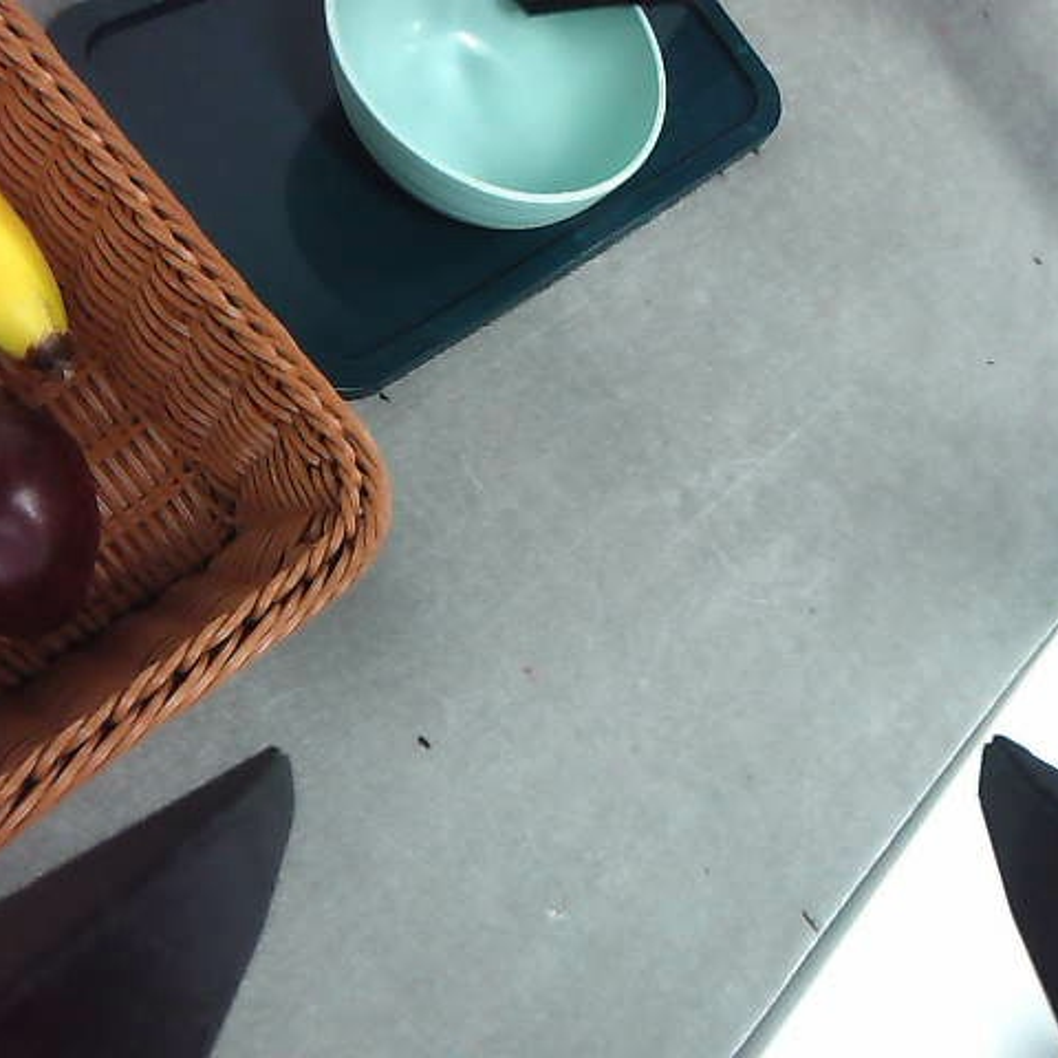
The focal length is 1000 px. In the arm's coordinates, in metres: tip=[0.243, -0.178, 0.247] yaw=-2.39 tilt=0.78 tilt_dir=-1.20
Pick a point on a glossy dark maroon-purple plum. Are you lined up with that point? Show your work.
Glossy dark maroon-purple plum: at (9, 512)
Going straight down, the gripper lands at: (405, 851)
Gap right in the image: about -0.110 m
Gap up in the image: about 0.074 m
Image right, in the arm's axes = (cos(yaw), sin(yaw)) = (cos(-2.39), sin(-2.39)) = (-0.731, -0.683)
Image up, in the arm's axes = (-sin(yaw), cos(yaw)) = (0.683, -0.731)
Move = gap right * image right + gap up * image up = -0.110 * (-0.731, -0.683) + 0.074 * (0.683, -0.731) = (0.131, 0.021) m
Target = tip + move = (0.243, -0.178) + (0.131, 0.021) = (0.374, -0.157) m
Distance to move = sqrt(0.131^2 + 0.021^2) = 0.133 m
Lined up (within 0.02 m)? 0.133 >= 0.02, so no
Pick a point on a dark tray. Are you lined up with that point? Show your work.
Dark tray: at (219, 89)
Going straight down, the gripper lands at: (405, 851)
Gap right in the image: about -0.087 m
Gap up in the image: about 0.260 m
Image right, in the arm's axes = (cos(yaw), sin(yaw)) = (cos(-2.39), sin(-2.39)) = (-0.731, -0.683)
Image up, in the arm's axes = (-sin(yaw), cos(yaw)) = (0.683, -0.731)
Move = gap right * image right + gap up * image up = -0.087 * (-0.731, -0.683) + 0.260 * (0.683, -0.731) = (0.241, -0.131) m
Target = tip + move = (0.243, -0.178) + (0.241, -0.131) = (0.484, -0.309) m
Distance to move = sqrt(0.241^2 + (-0.131)^2) = 0.274 m
Lined up (within 0.02 m)? 0.274 >= 0.02, so no
